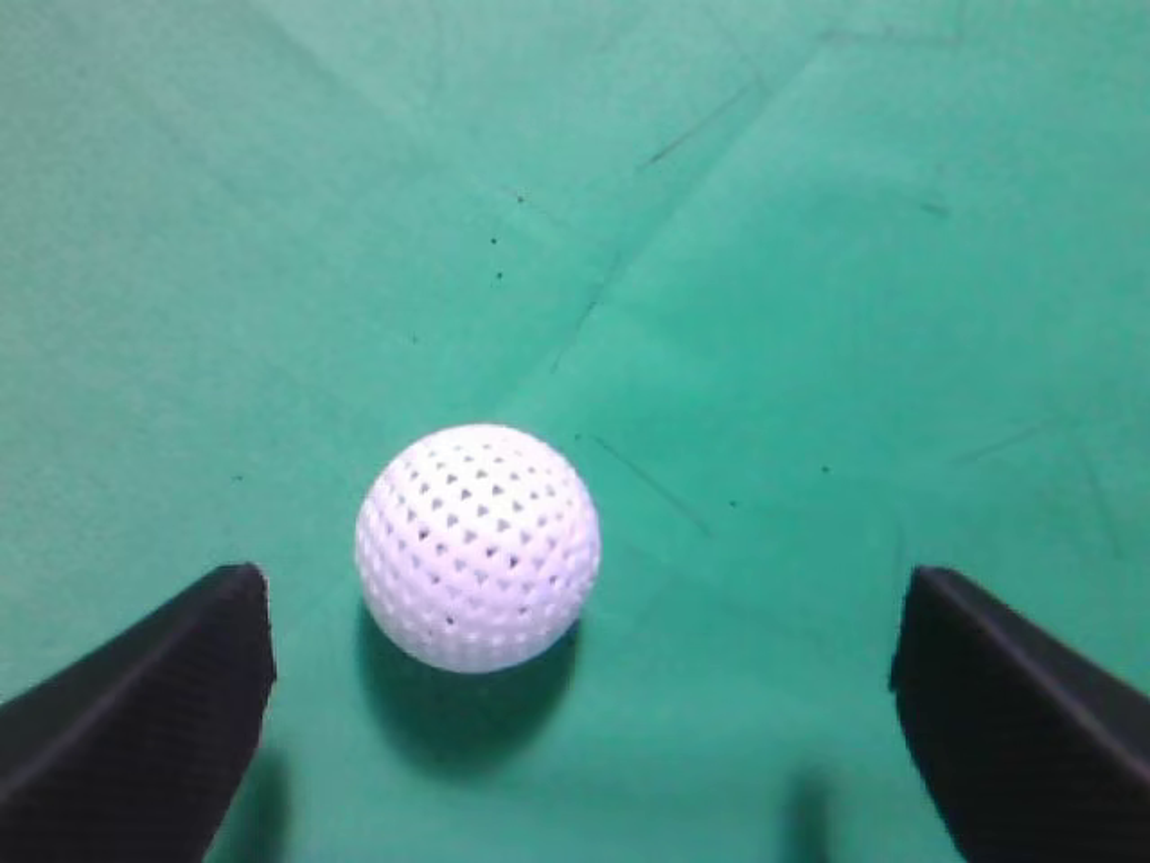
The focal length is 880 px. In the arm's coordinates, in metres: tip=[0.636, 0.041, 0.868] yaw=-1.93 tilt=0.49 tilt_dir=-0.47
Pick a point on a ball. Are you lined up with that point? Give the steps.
Ball: pixel (477, 545)
Spot straight below the gripper: (585, 622)
Error right in the image ≈ -0.016 m
Error up in the image ≈ 0.011 m
Image right, in the arm's axes = (cos(yaw), sin(yaw)) = (cos(-1.93), sin(-1.93)) = (-0.352, -0.936)
Image up, in the arm's axes = (-sin(yaw), cos(yaw)) = (0.936, -0.352)
Move = error right × image right + error up × image up = -0.016 × (-0.352, -0.936) + 0.011 × (0.936, -0.352) = (0.016, 0.011) m
Goal = tip + move = (0.636, 0.041) + (0.016, 0.011) = (0.652, 0.052) m
Length of the move = √(0.016² + 0.011²) = 0.019 m
Lined up (within 0.02 m)? 0.019 < 0.02, so yes
